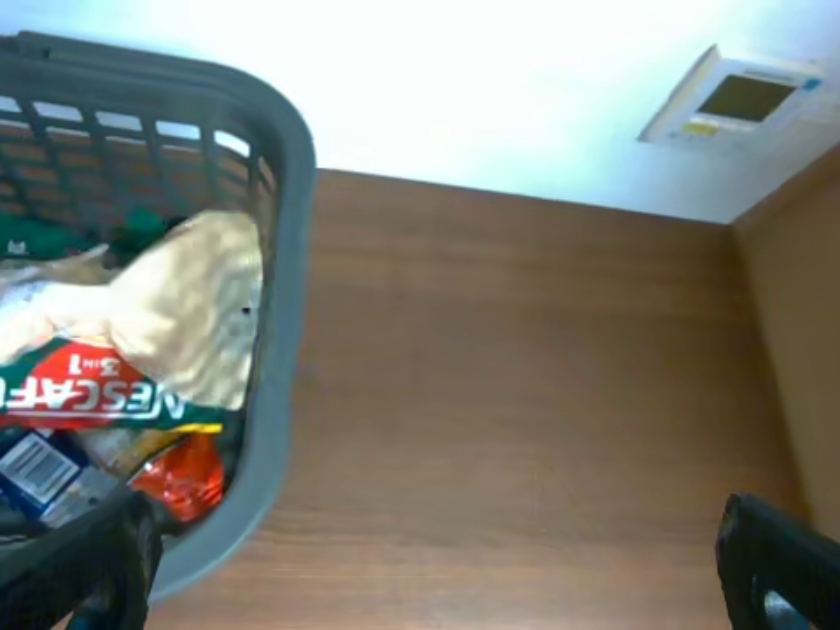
Which direction along the image's vertical axis must the gripper shift to point at the basket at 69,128?
up
side-to-side offset of the red spaghetti packet at 177,478 from fingertips
Measure in centimeters. Count right as positive.
-20.4
Measured only along the gripper's pointing direction, how far away from the fingertips is the basket in centimeters?
32.1
How far should the hand move laterally to line up with the basket in centimeters? Count right as positive.
-25.1
How far to go forward till I'm level with the red spaghetti packet at 177,478 in centimeters?
27.1
